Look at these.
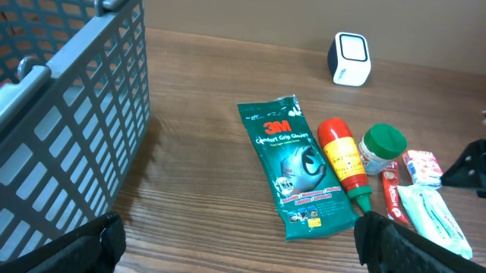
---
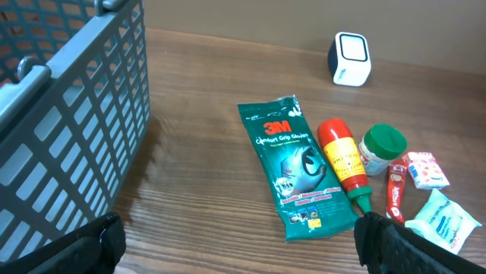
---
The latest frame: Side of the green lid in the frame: right.
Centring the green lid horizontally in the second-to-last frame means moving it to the left.
